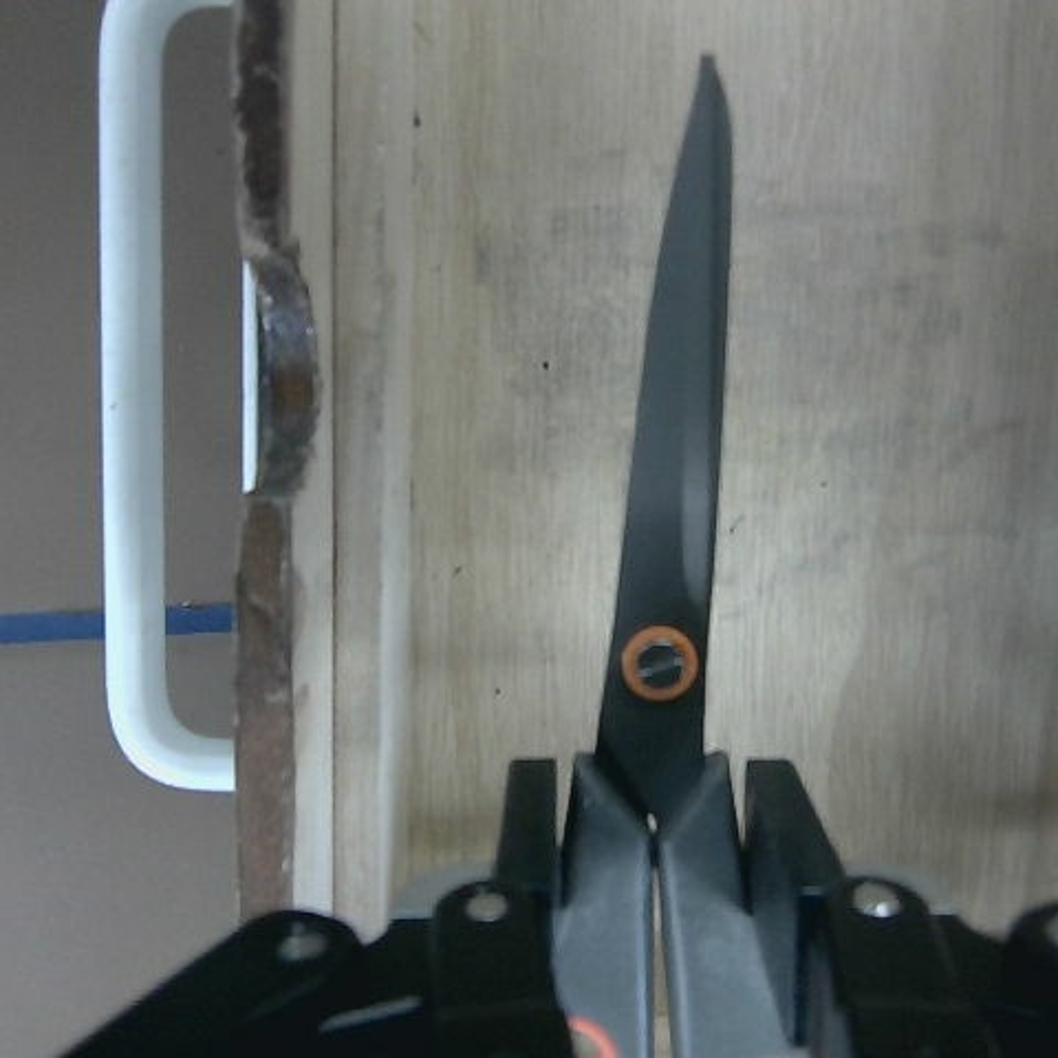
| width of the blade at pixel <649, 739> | 1 cm. |
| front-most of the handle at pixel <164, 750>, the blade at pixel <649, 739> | The blade. |
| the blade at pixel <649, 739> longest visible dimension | 9 cm. |
